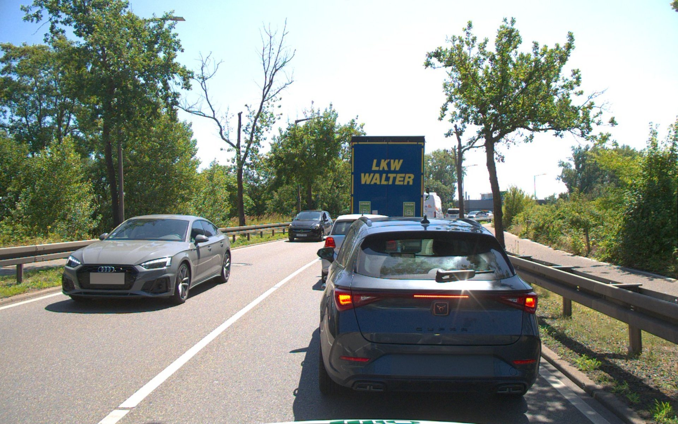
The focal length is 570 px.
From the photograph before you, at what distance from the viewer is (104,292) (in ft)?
31.1

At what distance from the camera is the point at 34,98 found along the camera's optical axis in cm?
3917

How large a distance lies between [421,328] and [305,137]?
113ft

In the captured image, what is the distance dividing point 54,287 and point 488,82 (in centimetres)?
1104

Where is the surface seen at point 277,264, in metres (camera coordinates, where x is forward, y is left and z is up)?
(16.35, 1.93, -1.52)

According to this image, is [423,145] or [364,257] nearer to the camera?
[364,257]

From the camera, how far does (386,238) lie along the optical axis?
4434mm

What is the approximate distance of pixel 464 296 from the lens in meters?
3.91

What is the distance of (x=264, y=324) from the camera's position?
775 centimetres

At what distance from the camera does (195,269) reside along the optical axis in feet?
32.9

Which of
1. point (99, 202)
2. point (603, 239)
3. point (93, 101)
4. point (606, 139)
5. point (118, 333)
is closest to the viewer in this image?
point (118, 333)

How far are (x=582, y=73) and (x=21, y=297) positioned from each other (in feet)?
47.7

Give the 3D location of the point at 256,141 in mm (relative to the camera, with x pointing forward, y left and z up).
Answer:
(28288, 4372, 3161)

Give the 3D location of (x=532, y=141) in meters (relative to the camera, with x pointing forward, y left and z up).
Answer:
(16.46, -5.42, 1.84)

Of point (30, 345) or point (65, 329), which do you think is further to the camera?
point (65, 329)

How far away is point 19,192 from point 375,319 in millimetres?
30004

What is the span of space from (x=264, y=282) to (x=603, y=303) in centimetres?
773

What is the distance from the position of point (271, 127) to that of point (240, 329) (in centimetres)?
2208

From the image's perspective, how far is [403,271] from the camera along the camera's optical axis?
4079 millimetres

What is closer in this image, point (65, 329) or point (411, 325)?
point (411, 325)

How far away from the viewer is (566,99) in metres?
14.0

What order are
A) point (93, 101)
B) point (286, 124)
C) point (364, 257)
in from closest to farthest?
point (364, 257) → point (93, 101) → point (286, 124)

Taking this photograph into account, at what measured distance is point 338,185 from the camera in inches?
2559
